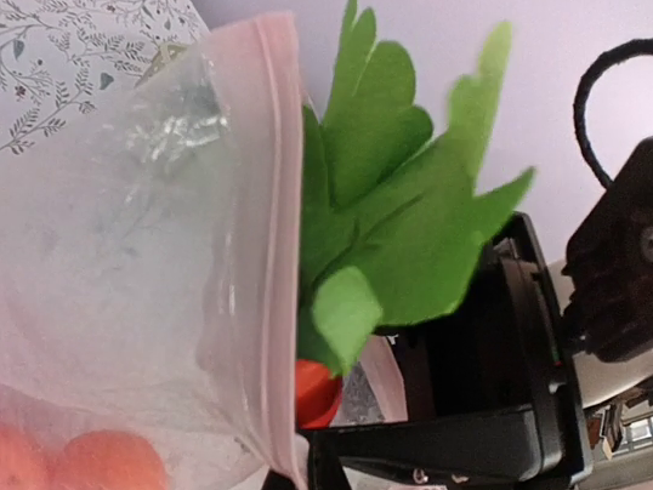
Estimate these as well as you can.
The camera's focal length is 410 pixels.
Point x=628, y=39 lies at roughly 0.470 m from the camera.
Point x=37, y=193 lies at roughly 0.331 m from the camera.
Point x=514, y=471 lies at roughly 0.092 m from the camera.
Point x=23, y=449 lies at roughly 0.241 m from the camera.
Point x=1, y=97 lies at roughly 0.304 m from the camera.
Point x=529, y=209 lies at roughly 0.651 m from the camera.
